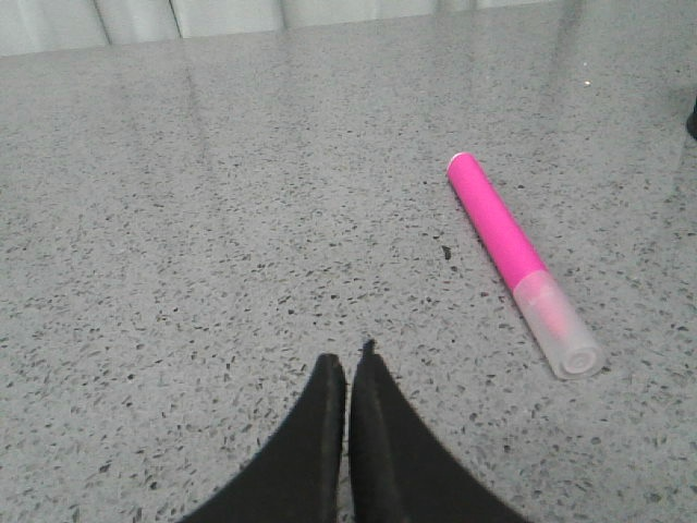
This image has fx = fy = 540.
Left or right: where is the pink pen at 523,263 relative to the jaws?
right
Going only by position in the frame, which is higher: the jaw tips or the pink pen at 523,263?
the pink pen at 523,263
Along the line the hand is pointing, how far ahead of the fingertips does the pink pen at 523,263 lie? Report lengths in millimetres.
80
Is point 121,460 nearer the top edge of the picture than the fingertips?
no
